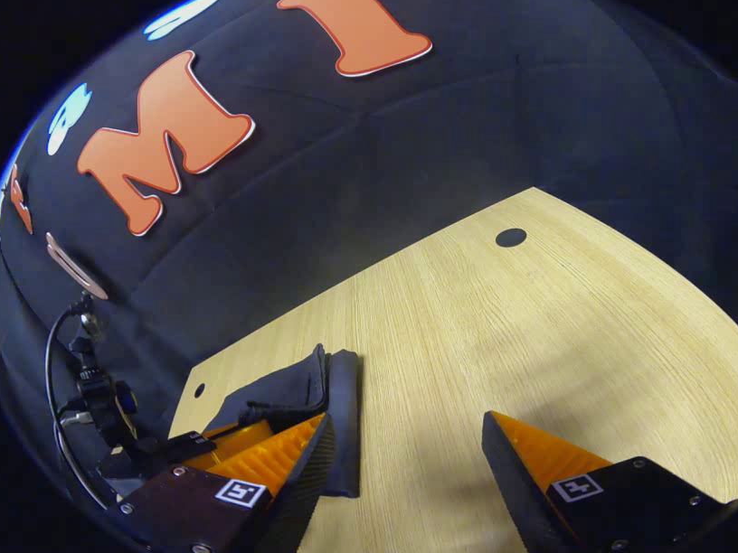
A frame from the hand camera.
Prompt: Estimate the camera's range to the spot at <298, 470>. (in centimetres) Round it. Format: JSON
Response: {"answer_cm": 9}

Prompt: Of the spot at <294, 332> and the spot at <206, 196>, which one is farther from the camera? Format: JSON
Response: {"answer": "spot at <294, 332>"}

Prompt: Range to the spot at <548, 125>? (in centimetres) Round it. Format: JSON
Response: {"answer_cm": 41}

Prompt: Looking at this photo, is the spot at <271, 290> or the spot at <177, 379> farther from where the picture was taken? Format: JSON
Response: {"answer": "spot at <177, 379>"}

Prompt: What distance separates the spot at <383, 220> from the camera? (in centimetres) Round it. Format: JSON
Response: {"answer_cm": 55}

